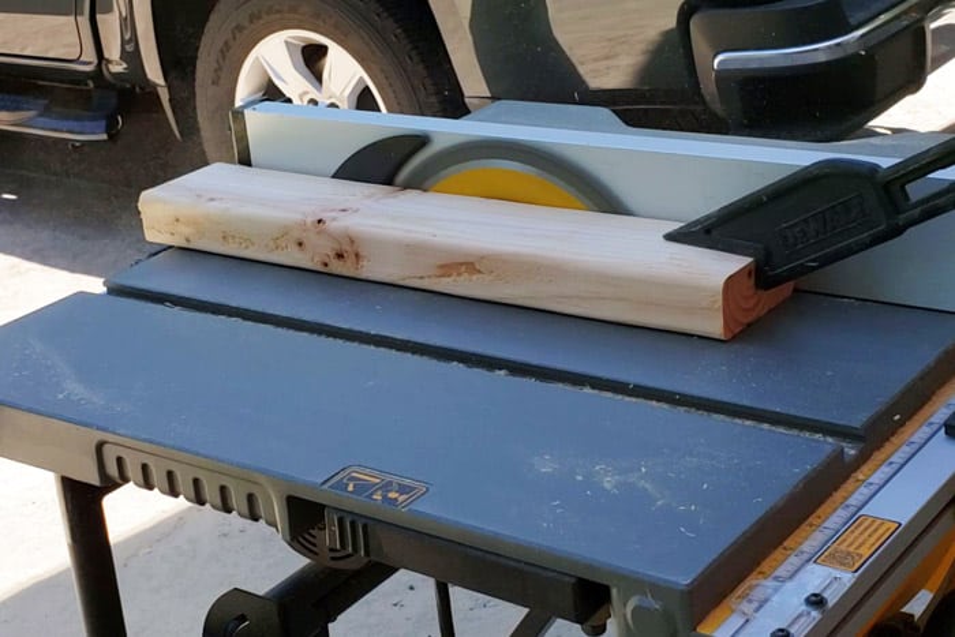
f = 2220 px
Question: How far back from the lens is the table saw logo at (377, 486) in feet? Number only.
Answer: 4.1

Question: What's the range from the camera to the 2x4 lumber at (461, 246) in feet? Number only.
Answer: 4.9

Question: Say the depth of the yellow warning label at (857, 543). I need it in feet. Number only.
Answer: 4.0

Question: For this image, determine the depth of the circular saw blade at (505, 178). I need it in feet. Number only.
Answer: 5.1

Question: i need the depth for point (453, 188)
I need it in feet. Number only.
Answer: 5.2

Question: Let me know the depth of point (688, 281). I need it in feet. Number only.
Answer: 4.6

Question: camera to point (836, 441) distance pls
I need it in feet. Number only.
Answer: 4.2

